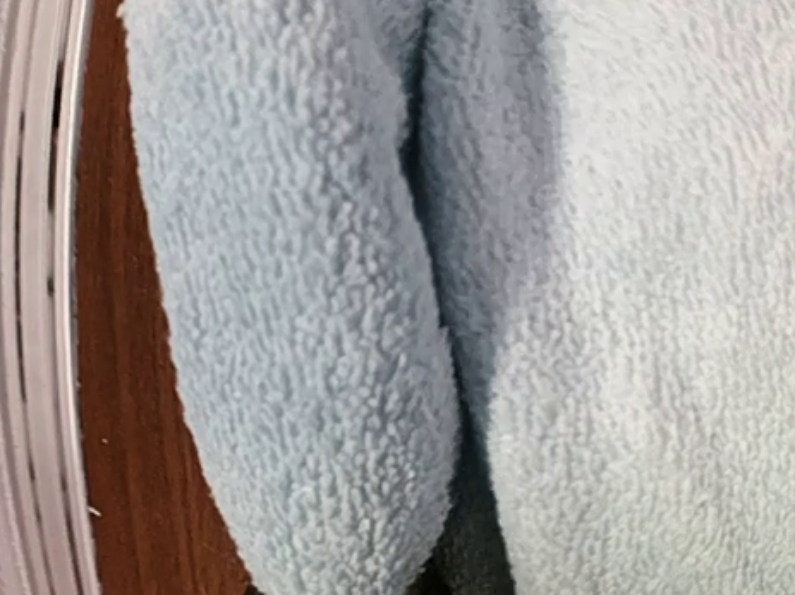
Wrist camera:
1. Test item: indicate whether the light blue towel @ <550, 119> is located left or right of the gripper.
Right, judging by the image.
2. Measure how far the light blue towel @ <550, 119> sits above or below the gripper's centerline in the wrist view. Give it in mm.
It's 73mm up.
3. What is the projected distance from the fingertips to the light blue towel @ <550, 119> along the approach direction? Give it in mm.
About 17mm along the axis.
